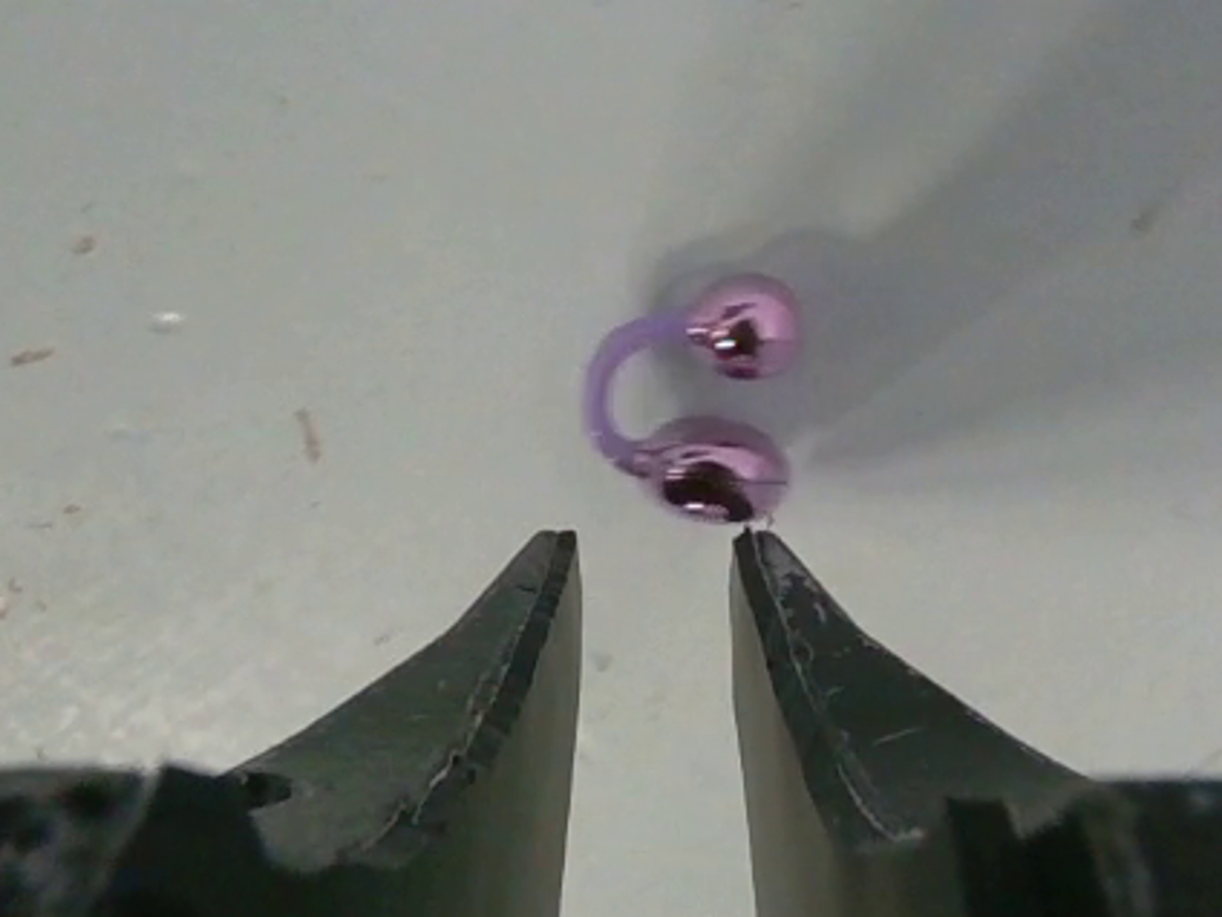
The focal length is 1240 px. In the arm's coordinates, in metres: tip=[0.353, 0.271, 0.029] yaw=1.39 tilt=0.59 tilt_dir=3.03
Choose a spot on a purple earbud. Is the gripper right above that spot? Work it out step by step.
Purple earbud: at (713, 471)
Going straight down, the gripper lands at: (659, 515)
Gap right in the picture ≈ 0.007 m
Gap up in the picture ≈ 0.007 m
Picture right, in the arm's axes = (cos(yaw), sin(yaw)) = (cos(1.39), sin(1.39)) = (0.180, 0.984)
Picture up, in the arm's axes = (-sin(yaw), cos(yaw)) = (-0.984, 0.180)
Move = gap right · picture right + gap up · picture up = 0.007 · (0.180, 0.984) + 0.007 · (-0.984, 0.180) = (-0.006, 0.008) m
Goal = tip + move = (0.353, 0.271) + (-0.006, 0.008) = (0.347, 0.279) m
Length of the move = √((-0.006)² + 0.008²) = 0.010 m
Lined up (within 0.02 m)? 0.010 < 0.02, so yes
